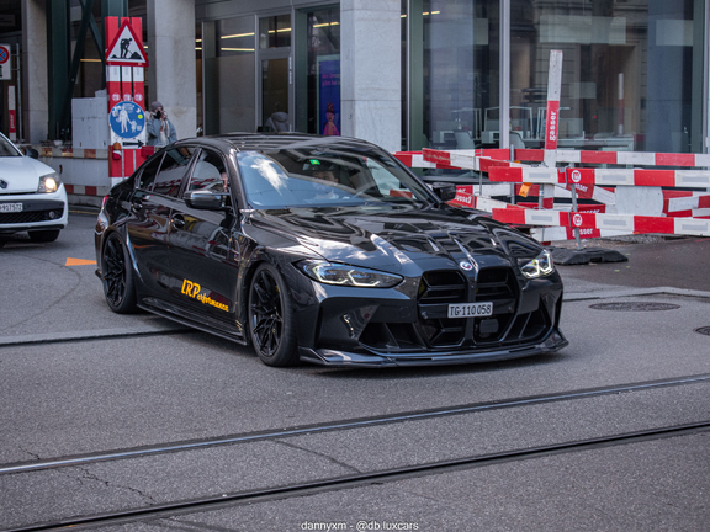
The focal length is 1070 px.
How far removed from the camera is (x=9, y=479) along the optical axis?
454 centimetres

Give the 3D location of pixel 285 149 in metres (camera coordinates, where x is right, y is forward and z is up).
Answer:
(-0.51, 7.82, 0.85)

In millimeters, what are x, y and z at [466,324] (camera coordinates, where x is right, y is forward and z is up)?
(672, 6434, -352)

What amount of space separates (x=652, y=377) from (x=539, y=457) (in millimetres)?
1884

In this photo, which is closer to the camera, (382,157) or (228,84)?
(382,157)

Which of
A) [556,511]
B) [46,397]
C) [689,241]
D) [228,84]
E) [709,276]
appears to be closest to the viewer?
[556,511]

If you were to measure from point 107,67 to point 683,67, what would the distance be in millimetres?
10048

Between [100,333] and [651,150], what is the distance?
44.4 feet

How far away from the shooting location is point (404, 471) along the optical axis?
179 inches

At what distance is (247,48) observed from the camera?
25590 mm

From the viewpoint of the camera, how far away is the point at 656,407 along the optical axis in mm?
5645

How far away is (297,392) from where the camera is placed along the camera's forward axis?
608cm

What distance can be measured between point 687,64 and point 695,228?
867 cm

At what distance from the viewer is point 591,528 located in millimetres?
3854

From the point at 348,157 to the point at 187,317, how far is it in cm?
166

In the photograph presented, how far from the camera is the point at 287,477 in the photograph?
450 centimetres

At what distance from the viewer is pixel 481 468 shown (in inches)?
181

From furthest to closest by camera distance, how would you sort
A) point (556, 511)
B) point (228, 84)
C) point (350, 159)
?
point (228, 84)
point (350, 159)
point (556, 511)

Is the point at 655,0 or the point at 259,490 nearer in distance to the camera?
the point at 259,490

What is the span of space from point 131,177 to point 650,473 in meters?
5.87

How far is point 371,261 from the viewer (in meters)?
6.35

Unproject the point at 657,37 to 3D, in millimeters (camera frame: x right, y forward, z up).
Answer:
(5438, 19194, 4109)

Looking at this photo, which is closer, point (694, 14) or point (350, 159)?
point (350, 159)
